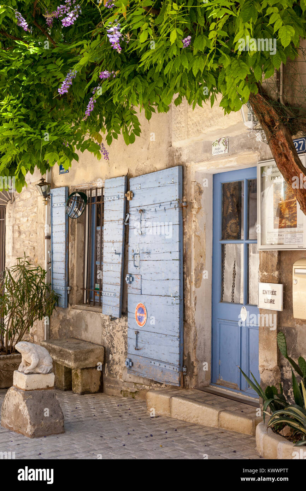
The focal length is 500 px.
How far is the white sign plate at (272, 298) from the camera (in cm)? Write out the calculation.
Opposite edges: (270, 283), (270, 309)
True size ~ 23.0 cm
Size in the image = 309 - 283 = 26 px
Depth = focal length * true size / size in the image = 500 * 23.0 / 26 = 442.3 cm
